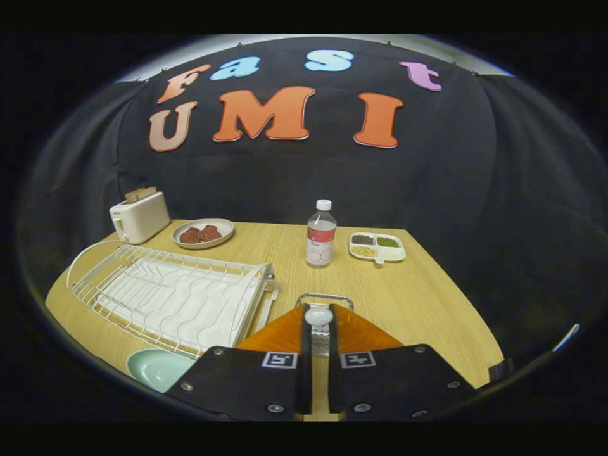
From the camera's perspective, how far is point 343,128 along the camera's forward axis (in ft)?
2.112

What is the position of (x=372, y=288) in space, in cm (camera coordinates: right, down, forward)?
(14.5, 14.8, 40.9)

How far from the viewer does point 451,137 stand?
1.959ft

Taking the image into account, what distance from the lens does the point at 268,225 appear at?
2.365 feet

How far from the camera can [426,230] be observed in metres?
0.762

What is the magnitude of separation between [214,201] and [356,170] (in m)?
0.588

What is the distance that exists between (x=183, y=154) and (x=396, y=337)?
995mm

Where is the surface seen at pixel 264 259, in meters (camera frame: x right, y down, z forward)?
(-0.100, 0.090, 0.509)

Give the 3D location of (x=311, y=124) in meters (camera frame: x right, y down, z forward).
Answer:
(0.021, -0.420, 0.648)

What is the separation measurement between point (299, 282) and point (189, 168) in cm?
72.5

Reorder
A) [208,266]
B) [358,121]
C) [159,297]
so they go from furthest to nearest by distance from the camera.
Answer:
1. [358,121]
2. [208,266]
3. [159,297]

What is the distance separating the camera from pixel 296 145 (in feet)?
2.257

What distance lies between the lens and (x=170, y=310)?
0.300 metres

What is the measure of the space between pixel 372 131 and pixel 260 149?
412 mm

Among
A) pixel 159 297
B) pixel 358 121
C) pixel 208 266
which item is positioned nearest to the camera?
pixel 159 297

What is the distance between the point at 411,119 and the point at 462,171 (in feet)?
1.045

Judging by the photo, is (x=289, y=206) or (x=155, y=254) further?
(x=289, y=206)

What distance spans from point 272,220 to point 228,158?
0.338m

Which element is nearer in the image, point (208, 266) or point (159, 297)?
point (159, 297)

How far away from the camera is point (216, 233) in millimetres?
603

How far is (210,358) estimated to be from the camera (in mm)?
63

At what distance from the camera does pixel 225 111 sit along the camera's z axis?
0.641 m
